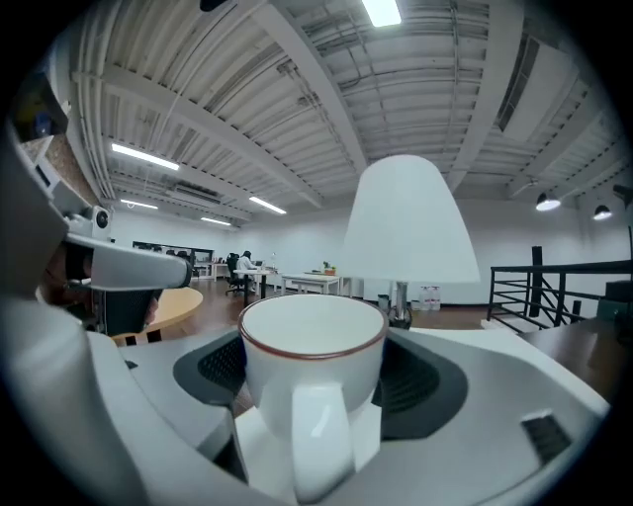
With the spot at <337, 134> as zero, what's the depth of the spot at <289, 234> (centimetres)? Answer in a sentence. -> The spot at <289, 234> is 296 centimeters farther back.
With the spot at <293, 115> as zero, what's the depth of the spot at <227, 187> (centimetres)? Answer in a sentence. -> The spot at <227, 187> is 181 centimeters farther back.
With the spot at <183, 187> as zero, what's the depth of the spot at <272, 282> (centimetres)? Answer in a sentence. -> The spot at <272, 282> is 204 centimeters farther back.
